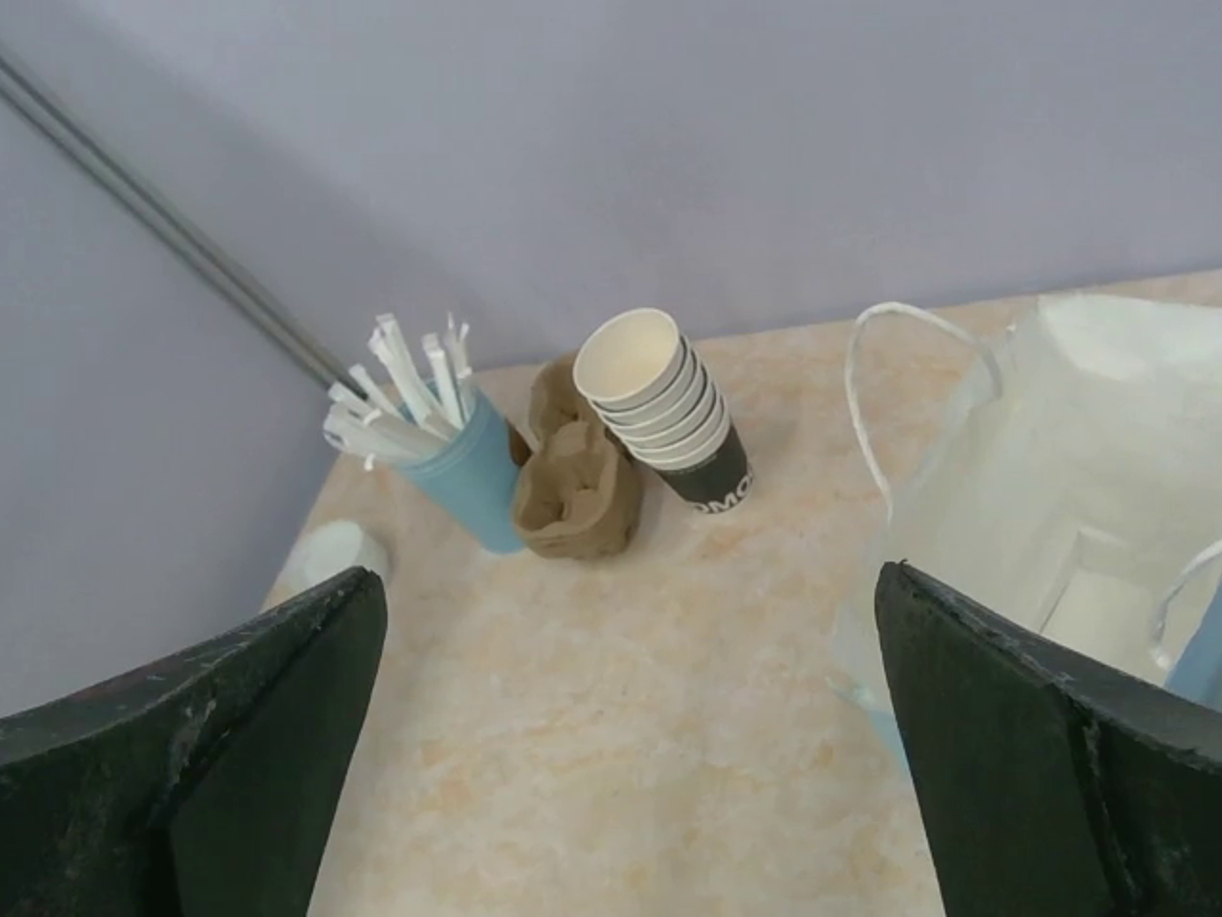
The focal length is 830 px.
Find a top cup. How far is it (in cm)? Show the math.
Position in the image: (625, 367)
Edge pixels: (586, 396), (674, 323)
Size in pixels = √((674 − 586)² + (396 − 323)²) = 114 px
Actual size ≈ 8.6 cm
Depth = focal length × actual size / size in pixels = 830 × 8.6 / 114 = 62.6 cm
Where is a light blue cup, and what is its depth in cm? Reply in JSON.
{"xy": [468, 476], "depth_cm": 74.4}
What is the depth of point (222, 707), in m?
0.091
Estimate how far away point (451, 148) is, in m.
0.766
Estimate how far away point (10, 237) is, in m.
0.794
